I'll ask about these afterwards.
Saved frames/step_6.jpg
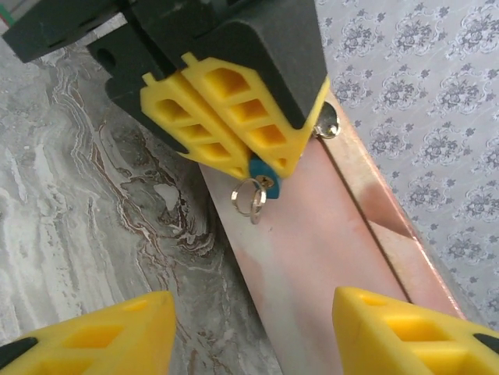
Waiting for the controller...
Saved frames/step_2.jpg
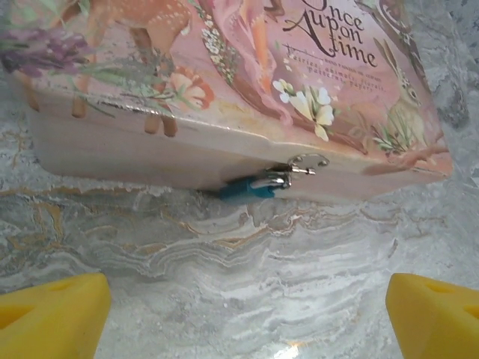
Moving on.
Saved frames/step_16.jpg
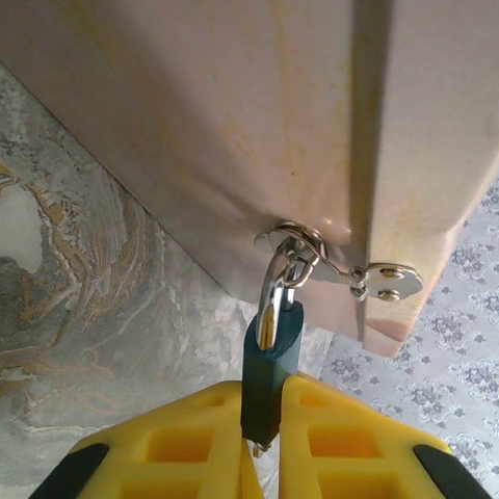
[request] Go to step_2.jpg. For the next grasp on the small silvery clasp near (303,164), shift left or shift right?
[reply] right
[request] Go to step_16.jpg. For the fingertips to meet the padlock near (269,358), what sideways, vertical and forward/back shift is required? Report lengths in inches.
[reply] right by 0.1 in, up by 0.7 in, back by 0.2 in
